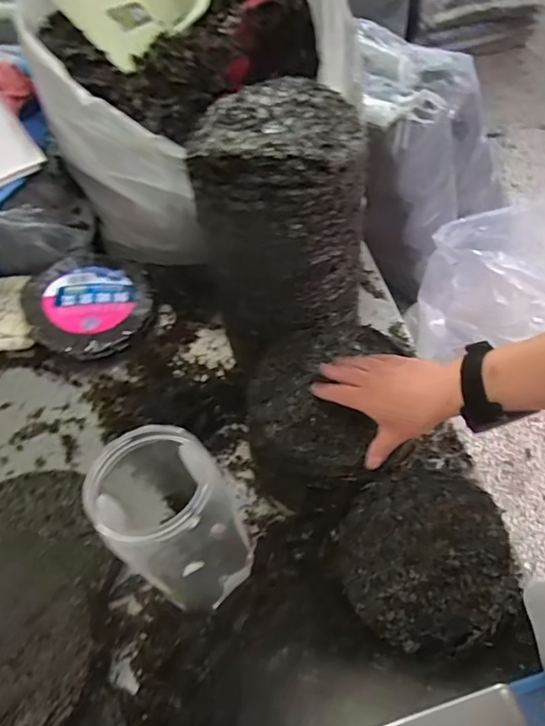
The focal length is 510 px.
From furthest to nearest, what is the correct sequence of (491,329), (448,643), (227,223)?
(491,329)
(227,223)
(448,643)

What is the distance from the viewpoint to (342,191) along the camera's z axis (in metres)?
0.565

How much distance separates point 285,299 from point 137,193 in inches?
13.57

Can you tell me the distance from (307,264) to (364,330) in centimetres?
11.4

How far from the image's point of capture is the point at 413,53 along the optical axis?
133.0cm

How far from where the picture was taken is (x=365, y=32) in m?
1.398

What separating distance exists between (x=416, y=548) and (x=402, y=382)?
0.198 m

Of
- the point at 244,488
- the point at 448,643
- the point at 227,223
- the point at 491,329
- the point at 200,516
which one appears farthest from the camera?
the point at 491,329

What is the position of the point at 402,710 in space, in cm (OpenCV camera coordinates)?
(12.6, 34.0, 45.9)

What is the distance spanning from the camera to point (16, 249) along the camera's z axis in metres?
0.902

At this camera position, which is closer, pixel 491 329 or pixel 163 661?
pixel 163 661

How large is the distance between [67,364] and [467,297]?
90.5 centimetres

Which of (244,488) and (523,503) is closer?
(244,488)

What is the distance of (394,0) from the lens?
2.374 metres

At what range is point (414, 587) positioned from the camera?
52.4 centimetres

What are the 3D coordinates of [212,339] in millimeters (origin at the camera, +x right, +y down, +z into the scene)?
(-96, -35, 862)

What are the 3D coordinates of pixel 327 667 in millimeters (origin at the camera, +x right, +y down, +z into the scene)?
(56, 313, 493)

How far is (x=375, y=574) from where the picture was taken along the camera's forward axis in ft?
1.723

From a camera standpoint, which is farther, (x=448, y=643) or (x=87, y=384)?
(x=87, y=384)

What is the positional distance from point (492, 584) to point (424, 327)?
87.7 cm

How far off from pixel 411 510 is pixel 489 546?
0.100 metres

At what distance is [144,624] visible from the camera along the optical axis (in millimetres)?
572

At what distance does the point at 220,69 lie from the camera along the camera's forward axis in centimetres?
98.3
